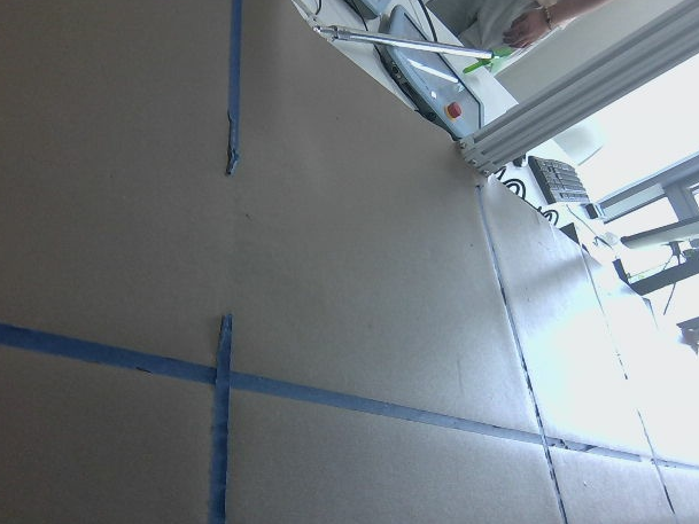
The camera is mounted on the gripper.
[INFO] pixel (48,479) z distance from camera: 8 in
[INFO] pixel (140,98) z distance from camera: 13 in
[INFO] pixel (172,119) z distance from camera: 14 in
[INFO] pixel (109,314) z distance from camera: 10 in
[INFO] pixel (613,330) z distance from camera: 37 in
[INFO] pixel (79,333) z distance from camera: 10 in
